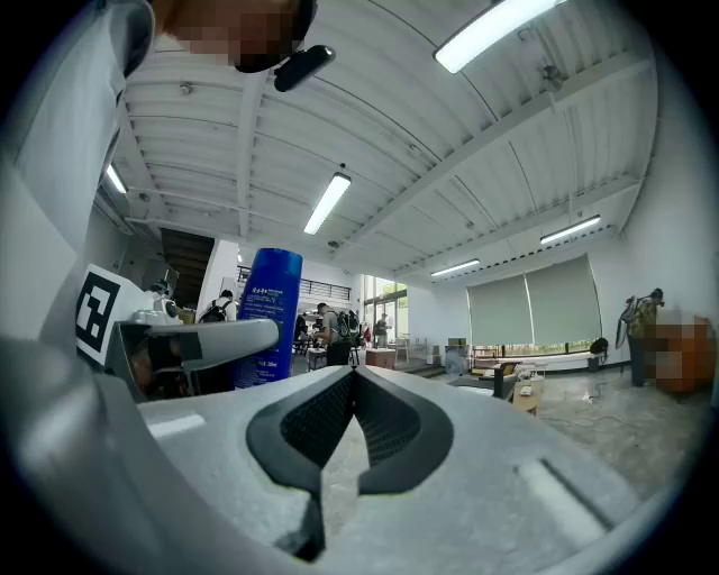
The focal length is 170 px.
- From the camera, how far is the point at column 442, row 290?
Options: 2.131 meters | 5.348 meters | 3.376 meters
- 5.348 meters
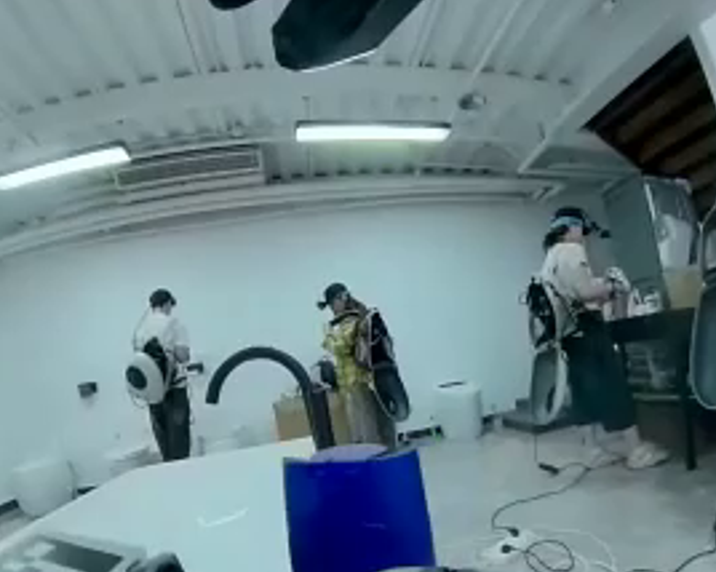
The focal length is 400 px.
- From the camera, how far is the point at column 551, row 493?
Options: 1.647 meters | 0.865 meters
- 1.647 meters
